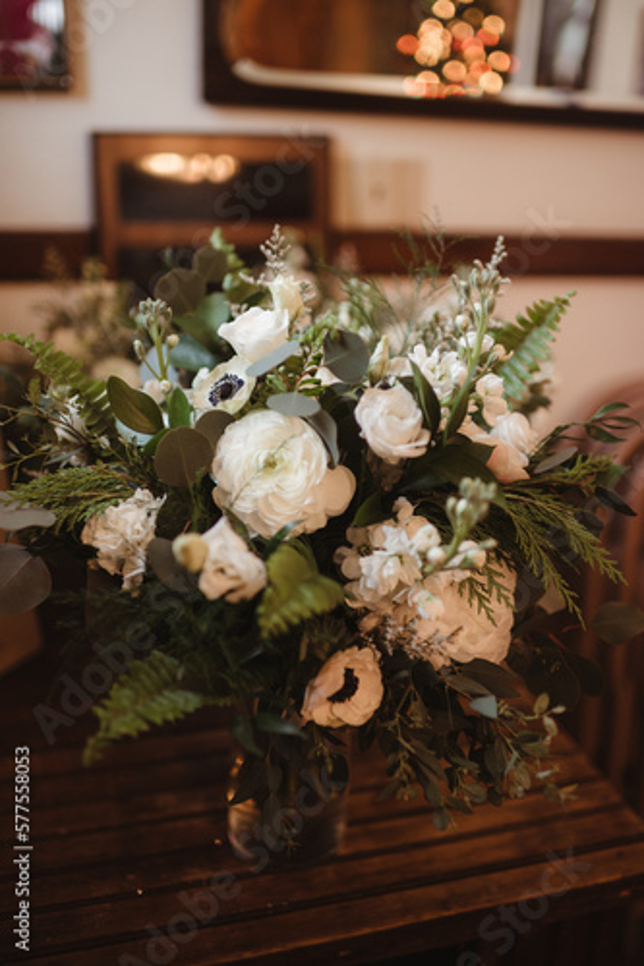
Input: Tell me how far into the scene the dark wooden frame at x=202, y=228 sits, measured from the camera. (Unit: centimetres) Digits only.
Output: 180.2
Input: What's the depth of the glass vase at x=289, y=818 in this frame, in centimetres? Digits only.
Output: 94.3
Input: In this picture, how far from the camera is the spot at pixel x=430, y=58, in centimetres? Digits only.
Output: 186.6
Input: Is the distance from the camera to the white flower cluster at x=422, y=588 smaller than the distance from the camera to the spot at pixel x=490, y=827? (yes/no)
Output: Yes
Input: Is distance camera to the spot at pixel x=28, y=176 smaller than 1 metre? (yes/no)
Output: No
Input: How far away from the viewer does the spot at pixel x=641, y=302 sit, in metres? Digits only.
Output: 2.199
